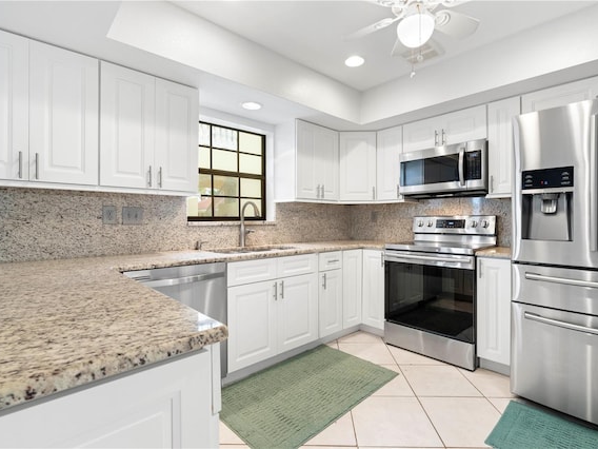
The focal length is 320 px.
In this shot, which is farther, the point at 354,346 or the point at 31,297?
the point at 354,346

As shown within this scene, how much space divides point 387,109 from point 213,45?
5.69 feet

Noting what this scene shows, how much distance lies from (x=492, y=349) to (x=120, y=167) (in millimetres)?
2964

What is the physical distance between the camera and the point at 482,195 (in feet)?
9.41

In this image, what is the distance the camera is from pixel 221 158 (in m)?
3.14

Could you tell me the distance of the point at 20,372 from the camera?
54cm

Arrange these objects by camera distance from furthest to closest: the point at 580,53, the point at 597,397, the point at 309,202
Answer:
the point at 309,202 → the point at 580,53 → the point at 597,397

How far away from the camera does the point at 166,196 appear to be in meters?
2.64

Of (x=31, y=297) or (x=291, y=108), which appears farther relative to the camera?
(x=291, y=108)

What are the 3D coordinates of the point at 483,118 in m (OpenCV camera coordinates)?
(1.60, -0.91, 2.73)

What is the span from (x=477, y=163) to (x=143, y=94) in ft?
8.68

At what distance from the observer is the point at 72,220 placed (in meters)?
2.19

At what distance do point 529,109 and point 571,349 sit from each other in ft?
5.81

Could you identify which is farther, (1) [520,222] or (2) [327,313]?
(2) [327,313]

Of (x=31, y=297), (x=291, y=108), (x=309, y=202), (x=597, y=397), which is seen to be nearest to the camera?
(x=31, y=297)

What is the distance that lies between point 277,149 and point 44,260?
7.11 ft

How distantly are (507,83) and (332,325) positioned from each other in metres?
2.46

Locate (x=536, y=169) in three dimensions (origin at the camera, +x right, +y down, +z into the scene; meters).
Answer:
(1.46, -0.34, 1.94)

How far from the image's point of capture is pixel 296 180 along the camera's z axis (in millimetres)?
3201

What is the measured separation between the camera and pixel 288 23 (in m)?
2.26

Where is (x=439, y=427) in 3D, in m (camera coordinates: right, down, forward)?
(0.80, 1.16, 1.81)

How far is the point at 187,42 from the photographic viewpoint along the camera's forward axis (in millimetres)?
2107

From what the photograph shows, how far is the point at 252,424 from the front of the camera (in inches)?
74.1
